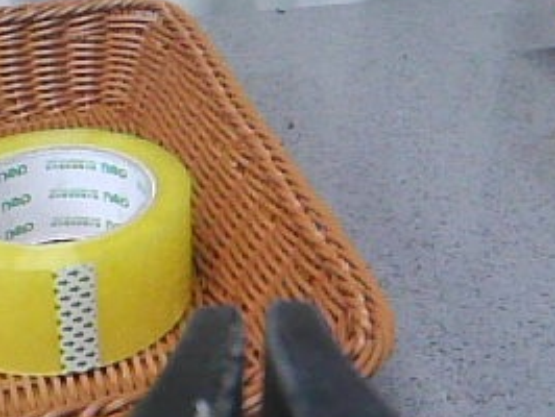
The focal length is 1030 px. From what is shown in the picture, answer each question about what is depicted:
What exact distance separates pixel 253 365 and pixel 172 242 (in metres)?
0.30

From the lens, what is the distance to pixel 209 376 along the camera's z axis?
93mm

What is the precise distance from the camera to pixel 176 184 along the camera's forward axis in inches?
16.41

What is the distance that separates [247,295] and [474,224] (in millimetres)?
154

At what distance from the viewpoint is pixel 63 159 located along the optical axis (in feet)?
1.45

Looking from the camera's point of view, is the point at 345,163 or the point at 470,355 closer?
the point at 470,355

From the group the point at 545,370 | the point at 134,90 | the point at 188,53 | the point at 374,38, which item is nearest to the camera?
the point at 545,370

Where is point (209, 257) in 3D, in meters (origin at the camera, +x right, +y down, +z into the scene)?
(-0.030, 0.021, 0.453)

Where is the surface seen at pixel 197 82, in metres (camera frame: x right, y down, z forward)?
(-0.040, -0.064, 0.513)

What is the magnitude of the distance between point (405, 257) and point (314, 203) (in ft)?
0.34

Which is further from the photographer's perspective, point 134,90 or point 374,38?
point 374,38

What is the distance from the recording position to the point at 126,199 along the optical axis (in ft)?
1.44

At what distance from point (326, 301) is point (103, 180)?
124mm

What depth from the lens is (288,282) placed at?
399 millimetres

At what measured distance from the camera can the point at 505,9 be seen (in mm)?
784

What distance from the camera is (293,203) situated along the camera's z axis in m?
0.41

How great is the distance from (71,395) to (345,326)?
0.356 ft

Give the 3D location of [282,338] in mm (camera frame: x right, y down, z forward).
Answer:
(0, 13, 102)

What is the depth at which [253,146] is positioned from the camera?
447 mm

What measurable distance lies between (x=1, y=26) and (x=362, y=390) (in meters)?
0.51

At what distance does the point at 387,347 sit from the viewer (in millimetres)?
341

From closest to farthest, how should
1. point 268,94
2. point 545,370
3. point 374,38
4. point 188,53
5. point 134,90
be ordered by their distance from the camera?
point 545,370 < point 188,53 < point 134,90 < point 268,94 < point 374,38
